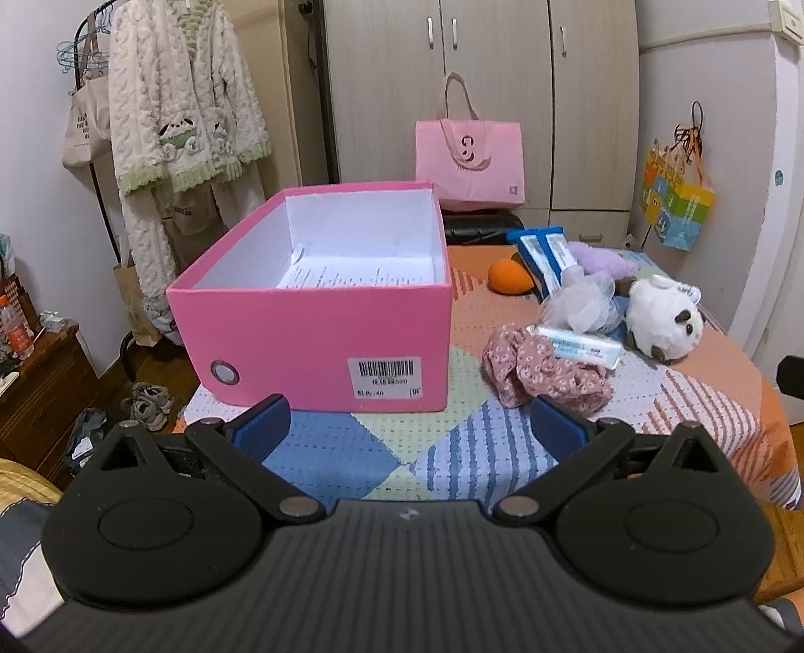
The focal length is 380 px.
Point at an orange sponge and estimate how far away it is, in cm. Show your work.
Position in the image: (509, 277)
Opposite edges: (511, 259), (511, 294)
Span in pixels = 294 - 259 = 35 px
Real span ≈ 4.0 cm
Distance = focal length · real span / span in pixels = 380 · 4.0 / 35 = 43.4 cm
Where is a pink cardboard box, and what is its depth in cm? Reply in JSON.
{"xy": [322, 302], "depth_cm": 22.9}
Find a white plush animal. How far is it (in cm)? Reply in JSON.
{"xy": [663, 320], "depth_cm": 28.5}
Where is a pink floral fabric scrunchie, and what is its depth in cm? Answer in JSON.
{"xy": [520, 363], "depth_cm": 26.5}
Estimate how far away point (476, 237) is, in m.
1.019
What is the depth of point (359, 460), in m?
0.244
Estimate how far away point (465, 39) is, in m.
0.913
